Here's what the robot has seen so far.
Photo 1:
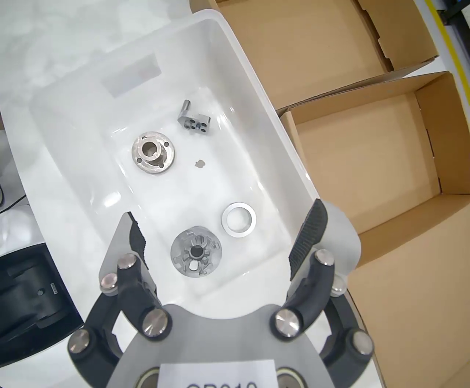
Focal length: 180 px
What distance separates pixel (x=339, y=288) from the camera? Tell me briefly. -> Depth: 7.5 cm.
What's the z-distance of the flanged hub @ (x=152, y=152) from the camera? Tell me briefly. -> It's roughly 23.1 cm from the lens.
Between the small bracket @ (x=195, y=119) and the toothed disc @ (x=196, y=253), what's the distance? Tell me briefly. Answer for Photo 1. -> Around 17.3 cm, point to point.
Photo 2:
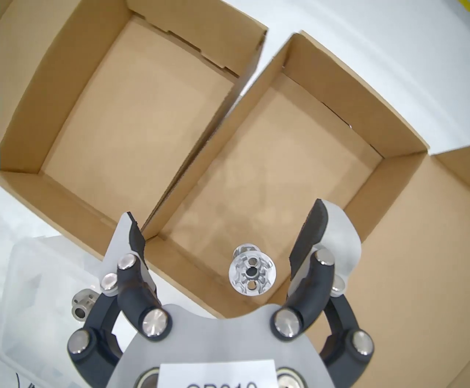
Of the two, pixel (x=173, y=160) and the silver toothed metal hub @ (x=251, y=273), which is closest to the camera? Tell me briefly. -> The nearer one is the silver toothed metal hub @ (x=251, y=273).
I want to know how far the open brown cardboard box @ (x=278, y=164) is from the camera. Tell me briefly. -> 26.4 cm or so.
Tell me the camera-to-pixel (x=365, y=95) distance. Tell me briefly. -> 20.5 cm or so.
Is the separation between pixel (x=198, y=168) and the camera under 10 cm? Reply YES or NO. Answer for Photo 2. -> NO
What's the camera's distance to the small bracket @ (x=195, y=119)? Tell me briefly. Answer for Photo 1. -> About 24.0 cm from the camera.
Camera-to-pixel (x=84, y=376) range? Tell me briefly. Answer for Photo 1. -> 5.2 cm or so.
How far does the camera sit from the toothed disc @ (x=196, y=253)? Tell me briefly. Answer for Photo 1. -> About 20.1 cm.
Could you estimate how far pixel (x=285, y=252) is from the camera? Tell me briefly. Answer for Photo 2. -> Roughly 27.2 cm.
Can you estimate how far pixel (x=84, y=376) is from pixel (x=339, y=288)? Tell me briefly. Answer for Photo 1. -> They're about 10.0 cm apart.
